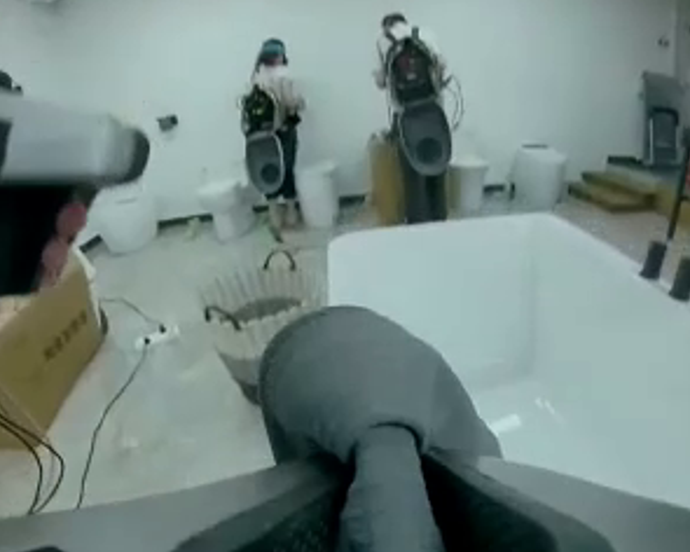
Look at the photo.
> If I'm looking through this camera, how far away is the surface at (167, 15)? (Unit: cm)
Around 271.6cm.
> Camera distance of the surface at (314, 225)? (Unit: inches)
114.9in.
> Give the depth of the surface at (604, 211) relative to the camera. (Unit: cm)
Looks like 262.5cm.
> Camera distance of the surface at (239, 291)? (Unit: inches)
I'd estimate 50.9in.
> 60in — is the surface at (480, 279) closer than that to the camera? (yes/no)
Yes
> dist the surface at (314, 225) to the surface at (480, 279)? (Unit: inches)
Approximately 81.3in.
